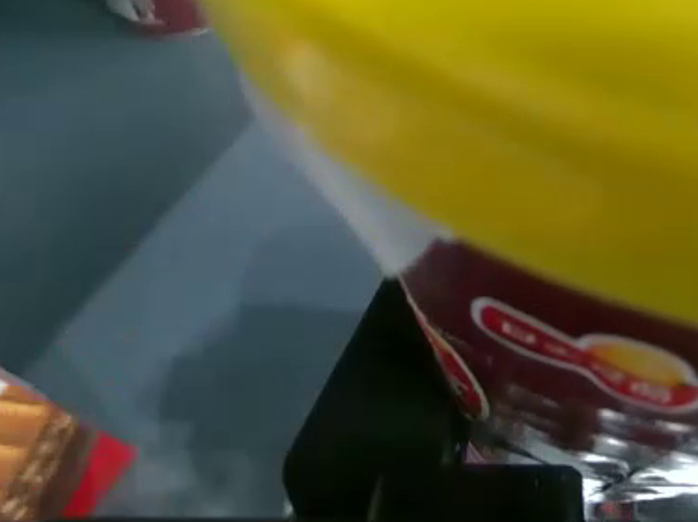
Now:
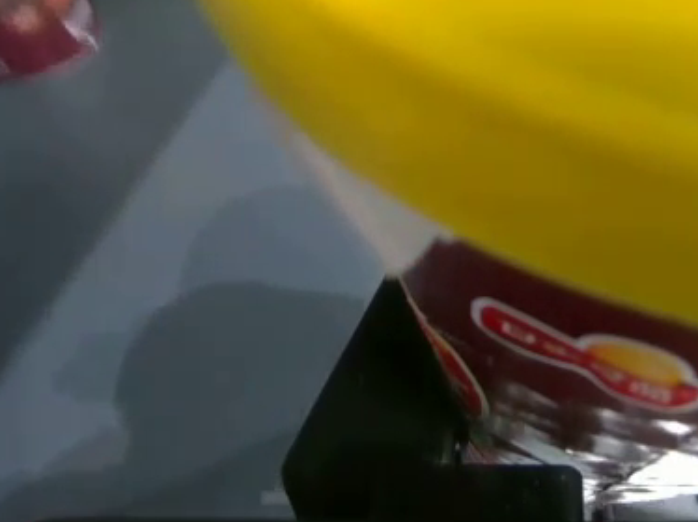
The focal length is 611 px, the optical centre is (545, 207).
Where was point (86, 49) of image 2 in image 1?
hidden
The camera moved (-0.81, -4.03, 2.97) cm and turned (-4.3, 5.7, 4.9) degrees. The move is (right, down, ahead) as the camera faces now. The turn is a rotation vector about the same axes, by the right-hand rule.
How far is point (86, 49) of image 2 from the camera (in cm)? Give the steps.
Same point in image 1: hidden, so can't triangulate
Depth ≈ 27.3 cm
